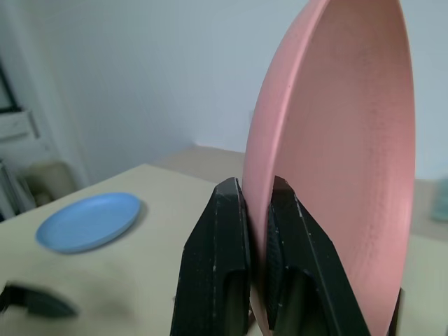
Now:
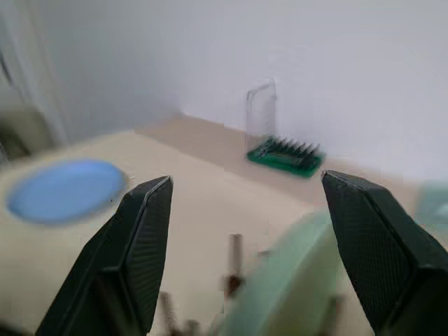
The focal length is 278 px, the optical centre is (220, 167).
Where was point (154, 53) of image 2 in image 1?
[162, 93]
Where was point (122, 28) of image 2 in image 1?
[132, 76]
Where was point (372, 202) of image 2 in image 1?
on the gripper
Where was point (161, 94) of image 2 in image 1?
[172, 129]
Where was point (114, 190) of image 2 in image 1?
[133, 216]
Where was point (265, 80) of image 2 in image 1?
hidden
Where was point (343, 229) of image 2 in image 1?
on the gripper
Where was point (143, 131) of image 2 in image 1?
[158, 164]
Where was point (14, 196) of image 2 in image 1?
[43, 230]
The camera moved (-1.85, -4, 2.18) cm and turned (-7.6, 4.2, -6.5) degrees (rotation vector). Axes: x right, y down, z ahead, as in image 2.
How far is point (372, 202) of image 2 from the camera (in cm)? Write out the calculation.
Match in image 1: it moves with the camera, so can't triangulate
Depth by eye: about 7.2 cm
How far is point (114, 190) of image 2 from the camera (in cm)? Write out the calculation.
Match in image 1: (133, 216)
Lens distortion: small
Corrected for the turn = (133, 216) rotated by (7.6, -4.2, 6.5) degrees = (108, 168)
Disparity in y = 168 - 190 = -22 px
Pixels from centre = 168 - 167 = 1 px
Depth = (focal length * move down - pixels from centre * move ahead) / disparity = (278 * (-4) - 1 * 2.18) / (-22) = (-1112 - 2.18) / (-22) = -1114.18 / (-22) = 50.6 cm
